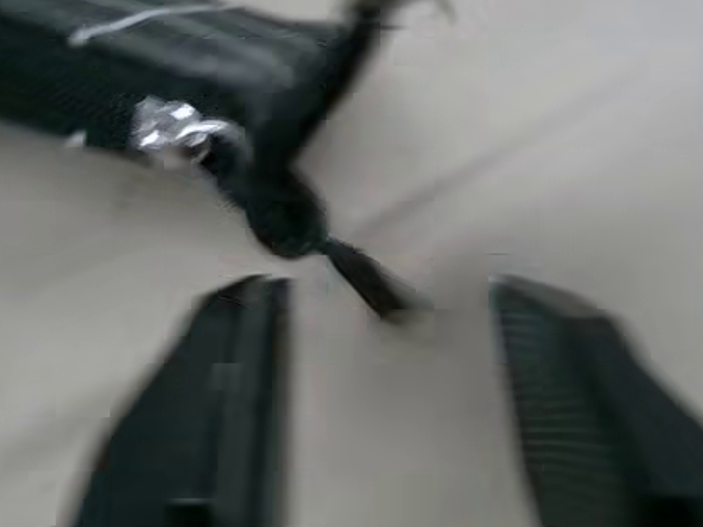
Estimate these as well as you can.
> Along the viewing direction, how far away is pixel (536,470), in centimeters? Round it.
9 cm
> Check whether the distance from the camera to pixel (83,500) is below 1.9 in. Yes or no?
No
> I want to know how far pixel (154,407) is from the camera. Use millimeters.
66 mm
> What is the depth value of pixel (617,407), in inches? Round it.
3 in
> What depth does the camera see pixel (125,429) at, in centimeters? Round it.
6 cm
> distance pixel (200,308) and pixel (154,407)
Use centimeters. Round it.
2 cm
